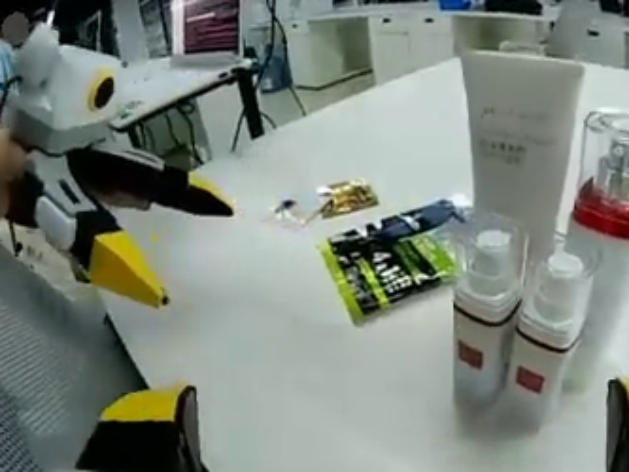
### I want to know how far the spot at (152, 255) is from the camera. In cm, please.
Its depth is about 44.9 centimetres.

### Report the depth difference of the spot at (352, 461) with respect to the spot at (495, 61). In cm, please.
Roughly 5.0 centimetres farther from the camera.

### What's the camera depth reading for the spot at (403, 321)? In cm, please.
It's roughly 28.9 centimetres from the lens.

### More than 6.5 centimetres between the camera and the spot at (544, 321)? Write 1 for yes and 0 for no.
1

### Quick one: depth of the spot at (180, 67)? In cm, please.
Maybe 81.1 centimetres.

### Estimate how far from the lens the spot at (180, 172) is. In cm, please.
Depth: 30.4 centimetres.

